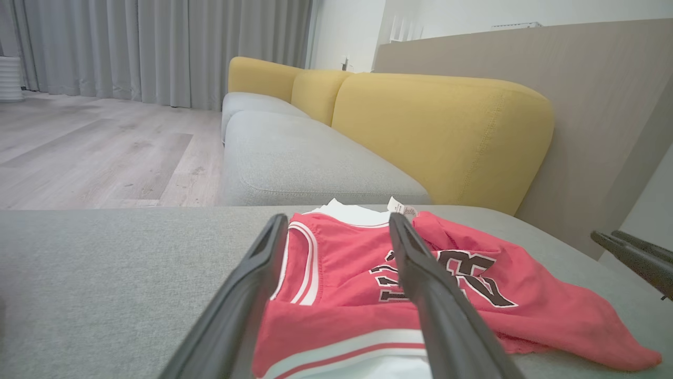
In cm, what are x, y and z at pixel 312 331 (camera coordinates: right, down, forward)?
(-1.6, 8.5, 16.6)

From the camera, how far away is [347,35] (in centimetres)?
215.2

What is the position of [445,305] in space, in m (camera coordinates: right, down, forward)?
(0.028, 0.027, 0.065)

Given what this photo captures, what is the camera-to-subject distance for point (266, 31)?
302.2cm

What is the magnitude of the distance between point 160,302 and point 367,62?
200.1 cm

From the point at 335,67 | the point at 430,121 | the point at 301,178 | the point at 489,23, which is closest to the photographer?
the point at 301,178

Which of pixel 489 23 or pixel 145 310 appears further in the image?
pixel 489 23

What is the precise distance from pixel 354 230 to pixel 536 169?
759 millimetres

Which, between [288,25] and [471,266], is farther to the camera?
[288,25]

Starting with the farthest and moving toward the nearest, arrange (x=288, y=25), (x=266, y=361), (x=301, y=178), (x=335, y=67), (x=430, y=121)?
1. (x=288, y=25)
2. (x=335, y=67)
3. (x=430, y=121)
4. (x=301, y=178)
5. (x=266, y=361)

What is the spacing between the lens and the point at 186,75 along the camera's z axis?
9.507ft

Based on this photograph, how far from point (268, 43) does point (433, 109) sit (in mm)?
3002

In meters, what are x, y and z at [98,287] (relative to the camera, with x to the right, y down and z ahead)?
(-0.194, 0.070, 0.201)

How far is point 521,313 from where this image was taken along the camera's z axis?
25.7 centimetres

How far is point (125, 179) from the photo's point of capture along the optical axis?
1156 millimetres

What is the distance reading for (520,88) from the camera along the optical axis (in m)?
0.690

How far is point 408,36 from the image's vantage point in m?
1.723

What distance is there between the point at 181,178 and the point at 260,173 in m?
0.897

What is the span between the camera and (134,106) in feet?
8.559

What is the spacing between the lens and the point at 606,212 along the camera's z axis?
0.666 meters

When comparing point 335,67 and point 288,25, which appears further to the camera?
point 288,25

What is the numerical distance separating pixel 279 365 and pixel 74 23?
3.872 m

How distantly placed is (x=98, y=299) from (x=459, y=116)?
0.832 metres
